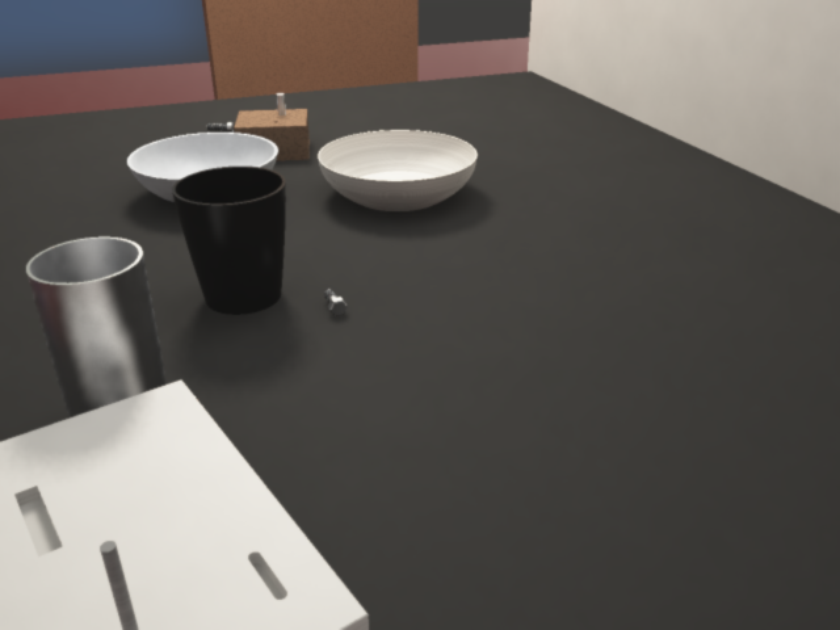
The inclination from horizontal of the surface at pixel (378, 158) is 48°.
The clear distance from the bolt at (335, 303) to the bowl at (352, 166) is 6.1 in.
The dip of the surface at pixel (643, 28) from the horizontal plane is 90°.
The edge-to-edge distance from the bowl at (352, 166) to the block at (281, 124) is 3.0 in.
